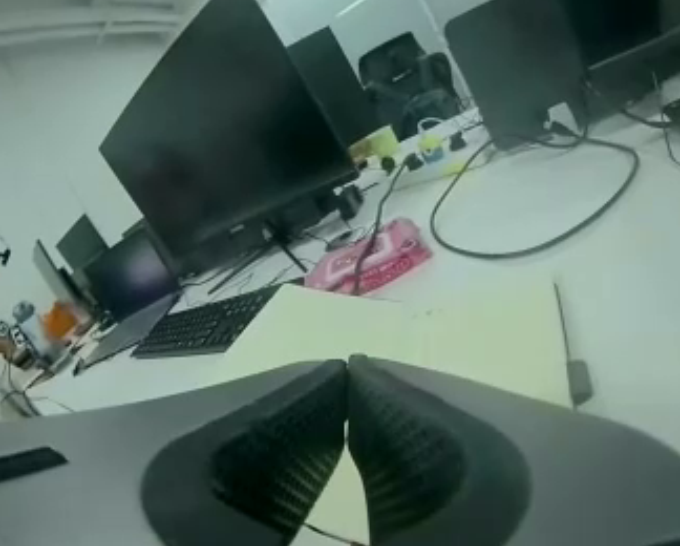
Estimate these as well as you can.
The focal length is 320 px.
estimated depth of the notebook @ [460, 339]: 9 in
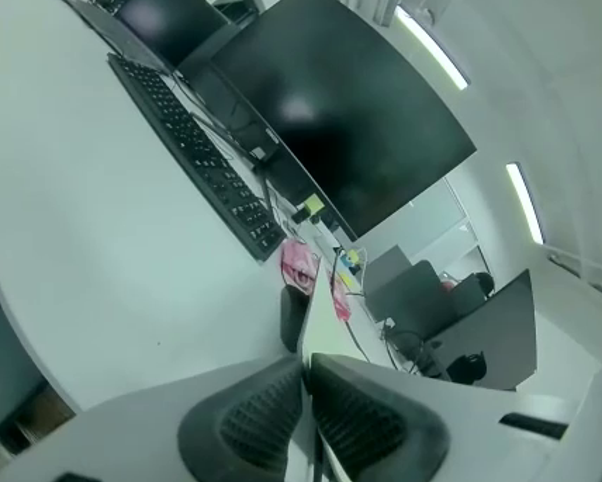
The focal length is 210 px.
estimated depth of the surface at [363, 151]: 17 in
